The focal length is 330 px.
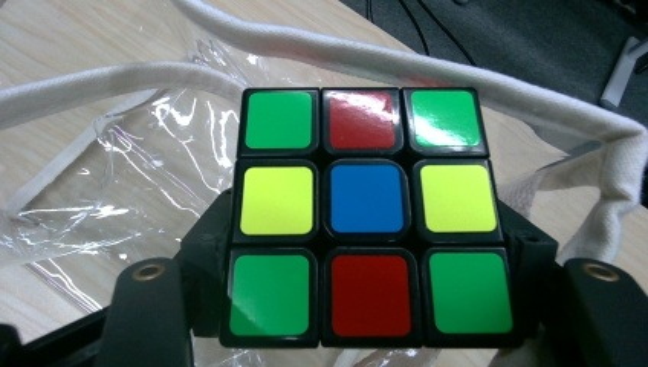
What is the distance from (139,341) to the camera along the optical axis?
1.92 inches

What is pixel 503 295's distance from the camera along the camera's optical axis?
63mm

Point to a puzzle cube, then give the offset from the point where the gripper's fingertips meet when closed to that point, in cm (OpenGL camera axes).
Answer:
[367, 219], offset (0.0, -0.1, 4.5)

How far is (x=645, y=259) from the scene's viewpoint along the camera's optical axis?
12.76 inches

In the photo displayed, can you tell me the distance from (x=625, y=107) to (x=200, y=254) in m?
1.836

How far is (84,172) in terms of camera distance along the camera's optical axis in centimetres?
23.8

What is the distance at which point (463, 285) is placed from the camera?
0.063 meters

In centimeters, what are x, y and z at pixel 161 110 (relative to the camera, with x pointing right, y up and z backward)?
(-13.1, 5.8, -26.8)

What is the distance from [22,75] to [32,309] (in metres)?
0.176

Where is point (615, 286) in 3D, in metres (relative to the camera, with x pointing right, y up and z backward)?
(0.053, -0.019, -0.060)

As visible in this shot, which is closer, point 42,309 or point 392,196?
point 392,196

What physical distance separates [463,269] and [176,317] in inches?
2.06

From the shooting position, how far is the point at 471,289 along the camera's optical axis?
63 millimetres

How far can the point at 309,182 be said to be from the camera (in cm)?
7.0

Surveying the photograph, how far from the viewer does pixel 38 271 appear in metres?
0.212

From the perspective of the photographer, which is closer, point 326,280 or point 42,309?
point 326,280

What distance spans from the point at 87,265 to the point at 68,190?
5.6 centimetres

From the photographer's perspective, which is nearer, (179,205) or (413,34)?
(179,205)
